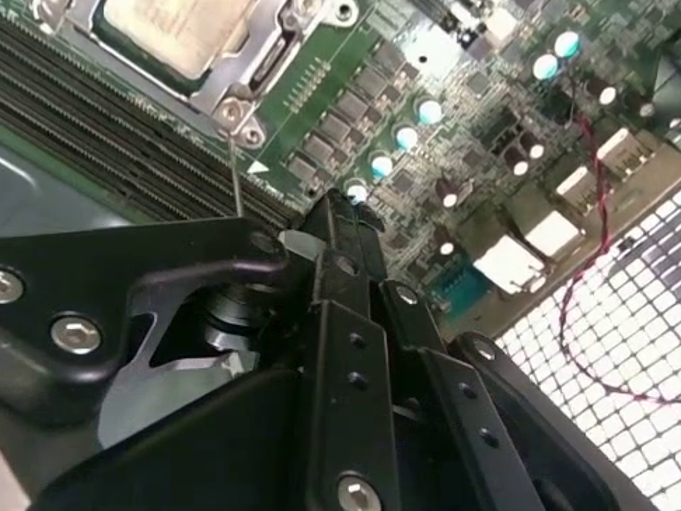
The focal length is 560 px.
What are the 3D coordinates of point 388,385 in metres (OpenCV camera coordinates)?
(0.007, 0.020, 0.086)

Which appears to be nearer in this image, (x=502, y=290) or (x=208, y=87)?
(x=208, y=87)

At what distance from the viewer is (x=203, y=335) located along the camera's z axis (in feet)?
0.350

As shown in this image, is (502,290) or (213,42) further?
(502,290)

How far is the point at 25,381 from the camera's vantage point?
0.062m

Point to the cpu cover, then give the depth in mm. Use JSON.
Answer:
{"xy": [285, 37], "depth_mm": 188}

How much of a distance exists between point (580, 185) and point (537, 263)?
32 mm

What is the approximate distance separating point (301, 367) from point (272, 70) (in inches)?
5.34

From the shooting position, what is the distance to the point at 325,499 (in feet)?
0.198

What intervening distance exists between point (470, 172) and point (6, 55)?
0.177m

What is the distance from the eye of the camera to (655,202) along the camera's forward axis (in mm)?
190

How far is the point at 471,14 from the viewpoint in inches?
7.17

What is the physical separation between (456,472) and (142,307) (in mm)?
52

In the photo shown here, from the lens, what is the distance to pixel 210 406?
73 millimetres

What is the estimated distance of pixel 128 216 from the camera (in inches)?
8.95

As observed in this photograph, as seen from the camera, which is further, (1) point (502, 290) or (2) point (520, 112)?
(1) point (502, 290)

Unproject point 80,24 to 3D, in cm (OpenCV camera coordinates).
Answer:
(-8.8, -7.9, 18.2)

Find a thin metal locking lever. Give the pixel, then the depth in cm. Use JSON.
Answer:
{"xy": [236, 175], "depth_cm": 21.6}

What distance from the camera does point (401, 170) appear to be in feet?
0.722
